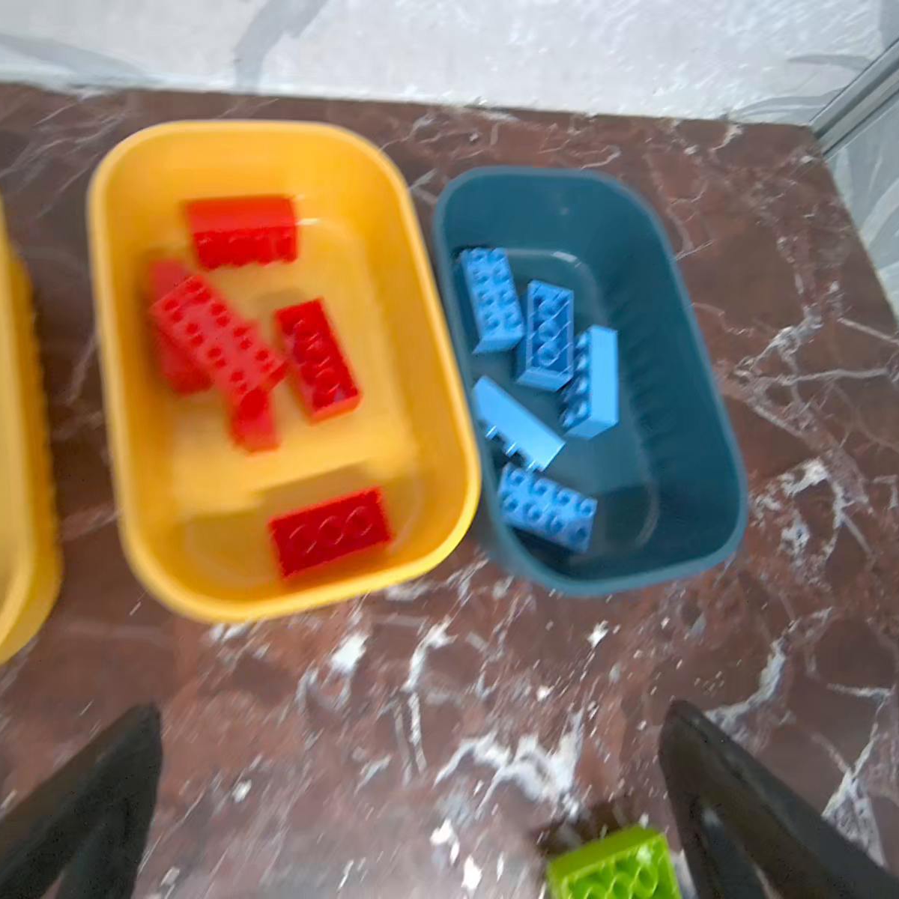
[request] how far to the studs-up green lego at (619,866) from the fingertips
Give it in meters. Reply in plain English.
[reply] About 0.262 m from the studs-up green lego at (619,866).
[request] Relative to the hand, does the light blue brick at (589,398) fall on the left or right? Reply in plain English.
[reply] Right, judging by the image.
[request] With 0.18 m more along my pointing direction, would I still be short of the light blue brick at (589,398)? Write 1 for yes and 0 for no.
[reply] 1
